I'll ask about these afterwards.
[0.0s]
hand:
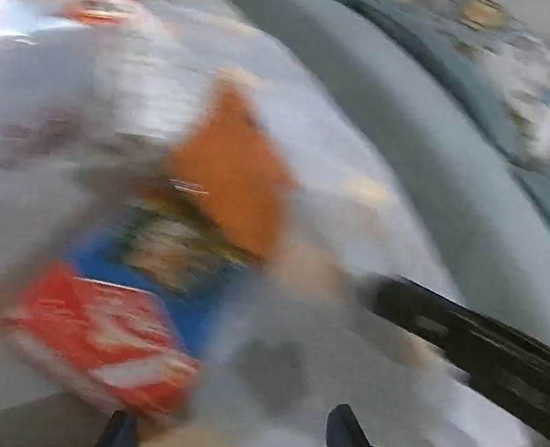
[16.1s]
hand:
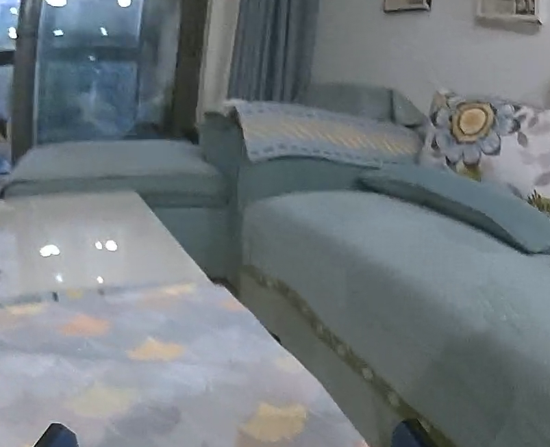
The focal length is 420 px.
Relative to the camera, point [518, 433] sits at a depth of 45.4 cm.
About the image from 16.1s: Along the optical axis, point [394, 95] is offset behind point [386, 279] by 111.5 cm.
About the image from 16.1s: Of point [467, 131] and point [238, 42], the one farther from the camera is point [238, 42].
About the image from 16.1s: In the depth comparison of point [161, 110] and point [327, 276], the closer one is point [327, 276].
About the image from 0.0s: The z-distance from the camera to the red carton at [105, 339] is 11.4 cm.
